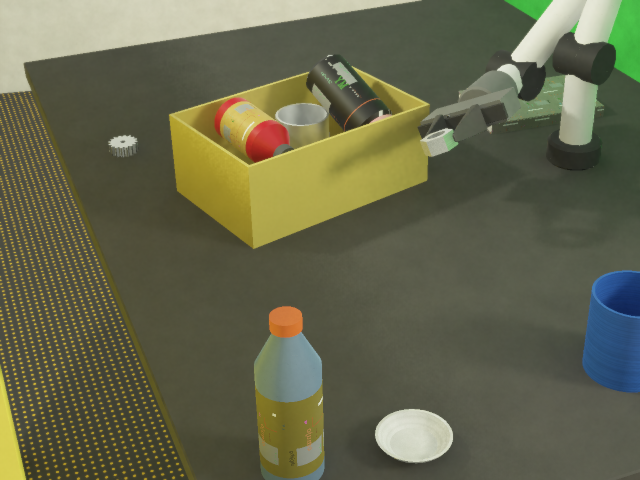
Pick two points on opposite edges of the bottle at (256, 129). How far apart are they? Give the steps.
Physical size ~ 6.1 cm
Endpoints: (240, 151), (267, 115)
Size in the image = sqrt((267 - 240)**2 + (151 - 115)**2) = 45 px
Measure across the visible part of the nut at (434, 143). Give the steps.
Physical size ~ 3.8 cm
Endpoints: (423, 148), (452, 137)
Size in the image = sqrt((452 - 423)**2 + (148 - 137)**2) = 31 px
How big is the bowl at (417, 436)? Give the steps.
Physical size ~ 7.7 cm
Endpoints: (375, 436), (452, 436)
Size in the image = 452 - 375 = 77 px
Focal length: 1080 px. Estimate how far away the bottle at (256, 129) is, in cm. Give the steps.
Depth = focal length * physical size / size in the image = 1080 * 6.1 / 45 = 146.4 cm
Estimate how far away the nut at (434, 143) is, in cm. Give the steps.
Depth = focal length * physical size / size in the image = 1080 * 3.8 / 31 = 132.4 cm
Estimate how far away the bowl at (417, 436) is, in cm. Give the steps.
Depth = focal length * physical size / size in the image = 1080 * 7.7 / 77 = 108.0 cm
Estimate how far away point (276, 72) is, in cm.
190.6
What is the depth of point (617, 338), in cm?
111.4
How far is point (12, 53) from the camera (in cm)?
404.8
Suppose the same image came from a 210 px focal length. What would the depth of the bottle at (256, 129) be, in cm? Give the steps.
Depth = focal length * physical size / size in the image = 210 * 6.1 / 45 = 28.5 cm
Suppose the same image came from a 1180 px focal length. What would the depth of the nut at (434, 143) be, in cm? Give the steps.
Depth = focal length * physical size / size in the image = 1180 * 3.8 / 31 = 144.6 cm
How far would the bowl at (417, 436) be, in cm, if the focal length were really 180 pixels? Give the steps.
Depth = focal length * physical size / size in the image = 180 * 7.7 / 77 = 18.0 cm
